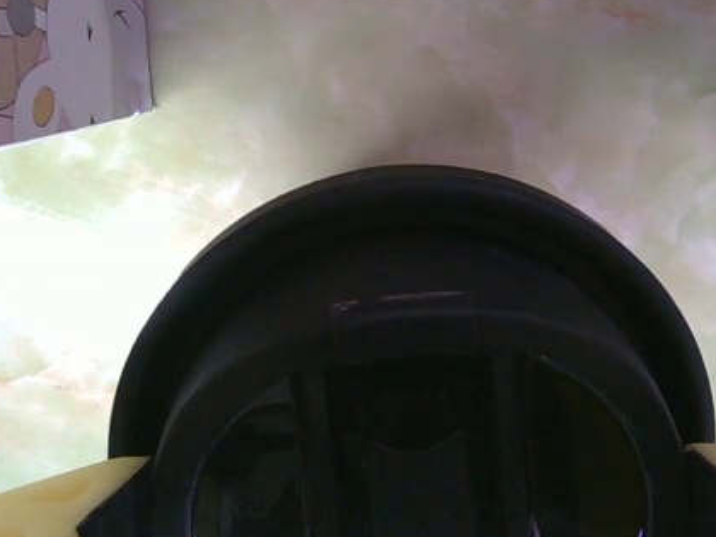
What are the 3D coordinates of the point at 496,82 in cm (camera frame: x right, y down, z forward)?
(4.0, -5.4, 18.7)

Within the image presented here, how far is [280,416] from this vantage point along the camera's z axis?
0.271 feet

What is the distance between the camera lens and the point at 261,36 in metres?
0.18

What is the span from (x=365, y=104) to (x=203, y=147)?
0.160 feet

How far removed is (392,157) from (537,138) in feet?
0.14

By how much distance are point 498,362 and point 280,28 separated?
13.8 centimetres

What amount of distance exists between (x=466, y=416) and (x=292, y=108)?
131 millimetres

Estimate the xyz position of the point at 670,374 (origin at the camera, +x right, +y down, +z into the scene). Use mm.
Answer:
(45, 15, 94)

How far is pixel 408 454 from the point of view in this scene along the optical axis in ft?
0.27

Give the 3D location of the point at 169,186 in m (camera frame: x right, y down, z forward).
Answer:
(-0.055, -0.024, 0.199)

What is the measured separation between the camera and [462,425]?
82 mm

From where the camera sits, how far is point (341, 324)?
0.241 ft

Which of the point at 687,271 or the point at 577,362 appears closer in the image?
the point at 577,362

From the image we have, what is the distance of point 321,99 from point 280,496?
0.426 feet

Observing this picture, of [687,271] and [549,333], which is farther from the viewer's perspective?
[687,271]

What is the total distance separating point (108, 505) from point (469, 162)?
142mm

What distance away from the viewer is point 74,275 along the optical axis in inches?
8.18

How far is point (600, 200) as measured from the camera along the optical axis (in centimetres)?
19.6

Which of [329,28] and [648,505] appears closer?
[648,505]

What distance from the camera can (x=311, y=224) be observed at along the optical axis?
0.290 ft

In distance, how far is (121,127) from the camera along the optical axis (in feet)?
0.64
